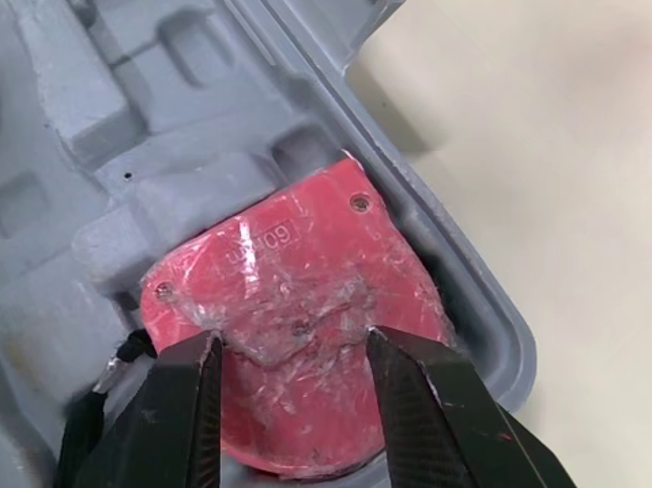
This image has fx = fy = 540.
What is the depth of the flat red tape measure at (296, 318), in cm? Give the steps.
Actual size ≈ 5.4 cm
Opposite edges: (233, 216), (379, 450)
Apparent size = sqrt((379 - 233)^2 + (450 - 216)^2) = 276 px
Depth = focal length * actual size / apparent size = 540 * 5.4 / 276 = 10.6 cm
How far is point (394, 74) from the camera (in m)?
0.13
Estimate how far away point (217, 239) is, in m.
0.11
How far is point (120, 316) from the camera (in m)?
0.12
